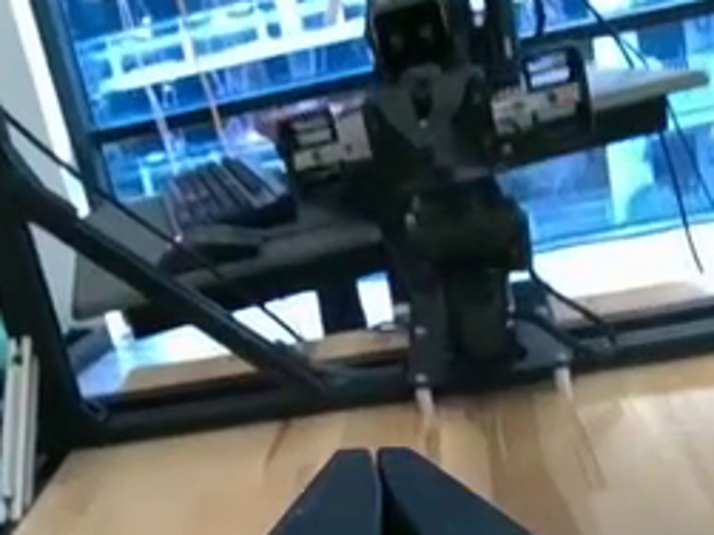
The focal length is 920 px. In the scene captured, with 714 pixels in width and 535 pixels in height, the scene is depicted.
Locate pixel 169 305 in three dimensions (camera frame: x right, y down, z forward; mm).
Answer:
(-150, 31, 727)

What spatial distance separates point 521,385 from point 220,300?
0.379 m

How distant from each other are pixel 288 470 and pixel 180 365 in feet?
0.778

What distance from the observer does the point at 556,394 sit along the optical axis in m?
0.702

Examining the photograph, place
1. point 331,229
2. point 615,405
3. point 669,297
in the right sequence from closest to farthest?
point 615,405
point 669,297
point 331,229

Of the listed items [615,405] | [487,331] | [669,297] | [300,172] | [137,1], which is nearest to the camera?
[300,172]

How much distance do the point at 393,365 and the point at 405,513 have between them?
26.71 inches

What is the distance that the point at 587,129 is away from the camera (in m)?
0.569

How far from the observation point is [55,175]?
29.37 inches

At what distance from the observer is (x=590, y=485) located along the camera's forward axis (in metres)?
0.569

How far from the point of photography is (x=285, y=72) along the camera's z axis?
140.72 inches

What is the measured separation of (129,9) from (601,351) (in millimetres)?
3212

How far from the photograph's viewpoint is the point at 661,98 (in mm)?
1128

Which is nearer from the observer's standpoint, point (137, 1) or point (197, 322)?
point (197, 322)

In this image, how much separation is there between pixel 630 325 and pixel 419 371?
0.180 metres

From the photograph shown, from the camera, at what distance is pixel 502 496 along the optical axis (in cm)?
57.6

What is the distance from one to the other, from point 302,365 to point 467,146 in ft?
0.854

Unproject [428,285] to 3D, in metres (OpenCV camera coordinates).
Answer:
(0.062, 0.018, 0.839)

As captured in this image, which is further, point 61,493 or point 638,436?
point 61,493

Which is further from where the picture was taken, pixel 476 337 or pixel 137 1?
pixel 137 1

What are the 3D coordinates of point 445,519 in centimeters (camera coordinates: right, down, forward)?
(0.8, 2.3, 8.3)

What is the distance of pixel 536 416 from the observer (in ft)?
2.200

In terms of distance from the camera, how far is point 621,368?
722 millimetres
